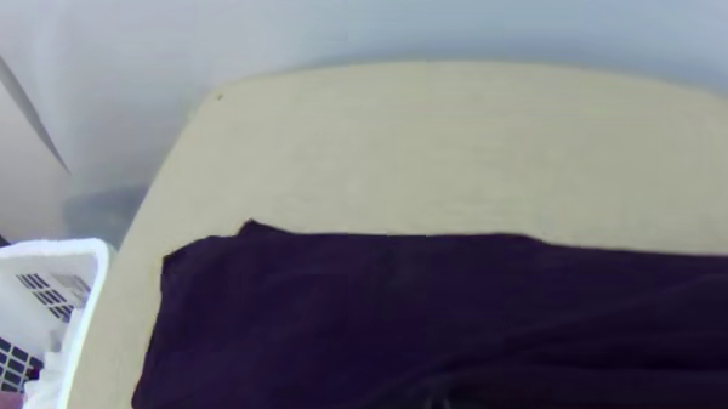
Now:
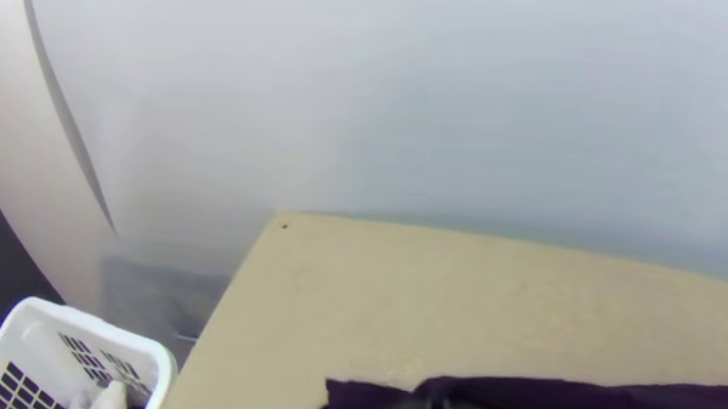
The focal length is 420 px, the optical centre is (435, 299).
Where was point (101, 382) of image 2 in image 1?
[65, 317]
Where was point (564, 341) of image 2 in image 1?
[534, 145]
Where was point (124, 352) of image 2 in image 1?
[69, 262]
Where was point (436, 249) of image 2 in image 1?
[379, 81]
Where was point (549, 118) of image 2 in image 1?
out of view
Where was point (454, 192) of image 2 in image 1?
[392, 22]
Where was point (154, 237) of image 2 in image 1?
[103, 159]
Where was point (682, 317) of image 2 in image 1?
[669, 124]
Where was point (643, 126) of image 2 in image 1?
out of view
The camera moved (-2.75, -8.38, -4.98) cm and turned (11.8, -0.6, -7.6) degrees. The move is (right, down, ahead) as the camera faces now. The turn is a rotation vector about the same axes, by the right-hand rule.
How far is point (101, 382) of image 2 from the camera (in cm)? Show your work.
Same point in image 1: (65, 317)
Lens distortion: too large to triangulate
Estimated depth ≈ 48.1 cm
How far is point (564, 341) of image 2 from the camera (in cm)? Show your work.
Same point in image 1: (534, 145)
Lens distortion: too large to triangulate
Estimated depth ≈ 37.6 cm
